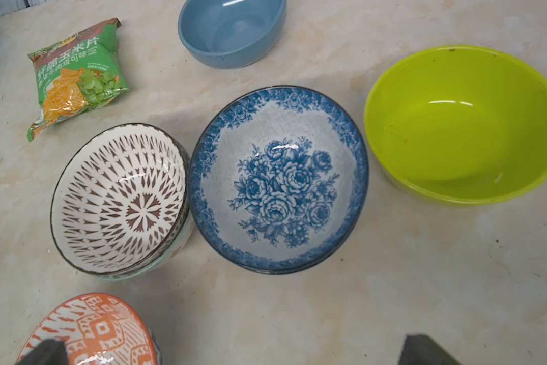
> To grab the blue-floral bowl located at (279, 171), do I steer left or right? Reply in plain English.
With respect to the fingers, the blue-floral bowl located at (279, 171) is located on the right.
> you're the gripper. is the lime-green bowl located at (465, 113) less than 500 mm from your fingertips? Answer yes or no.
yes
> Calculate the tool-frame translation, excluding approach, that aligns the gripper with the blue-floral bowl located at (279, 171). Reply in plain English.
The in-plane displacement from the gripper axis to the blue-floral bowl located at (279, 171) amounts to 37 mm right and 46 mm down.
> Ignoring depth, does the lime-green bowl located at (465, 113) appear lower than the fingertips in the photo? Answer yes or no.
No.
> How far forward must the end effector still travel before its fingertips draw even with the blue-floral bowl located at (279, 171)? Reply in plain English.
Moving straight along its axis, the tool tip reaches the level of the blue-floral bowl located at (279, 171) after 163 mm.
